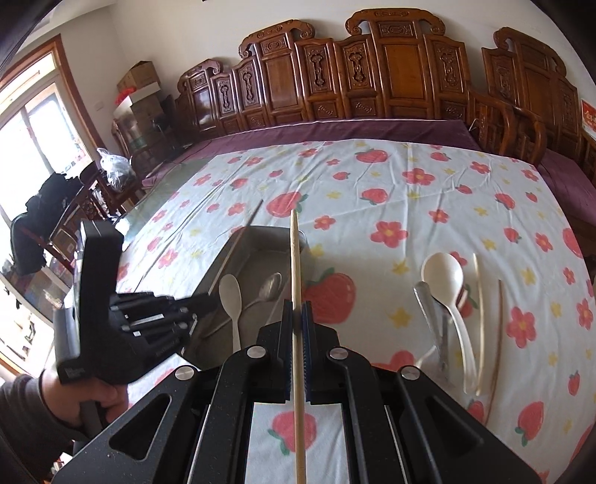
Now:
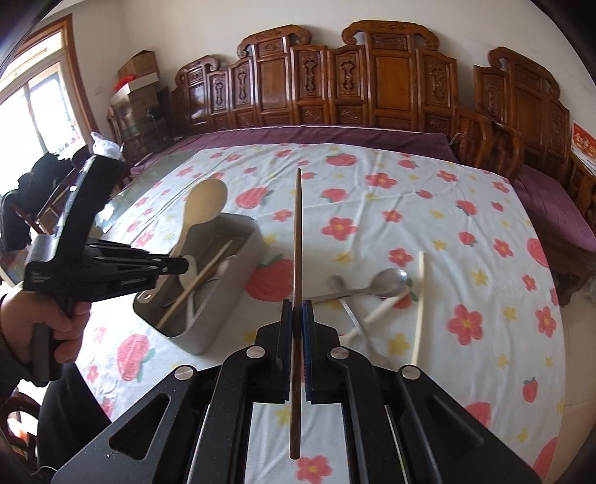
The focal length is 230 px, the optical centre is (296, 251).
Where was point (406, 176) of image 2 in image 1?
[442, 170]
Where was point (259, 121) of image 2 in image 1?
[271, 120]
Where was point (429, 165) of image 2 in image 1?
[461, 156]
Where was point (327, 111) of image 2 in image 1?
[341, 105]
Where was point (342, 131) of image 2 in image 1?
[359, 124]
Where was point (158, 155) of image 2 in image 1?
[169, 164]
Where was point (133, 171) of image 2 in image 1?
[145, 183]
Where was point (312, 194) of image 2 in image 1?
[351, 196]
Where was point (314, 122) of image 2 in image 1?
[328, 117]
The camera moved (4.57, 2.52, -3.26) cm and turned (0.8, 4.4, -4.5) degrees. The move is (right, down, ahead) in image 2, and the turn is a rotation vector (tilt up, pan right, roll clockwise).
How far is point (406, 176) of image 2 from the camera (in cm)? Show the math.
Match in image 1: (442, 170)
Lens distortion: too large to triangulate
Depth ≈ 45.7 cm
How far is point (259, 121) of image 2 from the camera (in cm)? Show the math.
Match in image 1: (271, 120)
Lens distortion: too large to triangulate
Depth ≈ 131.2 cm
